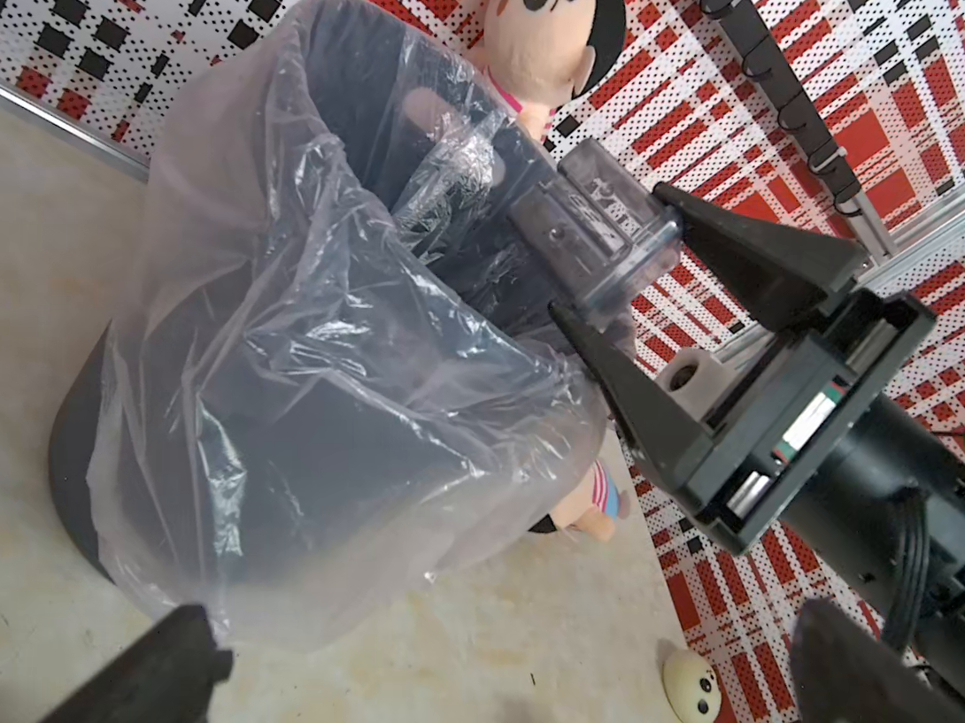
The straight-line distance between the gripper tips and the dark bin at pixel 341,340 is 12 cm.
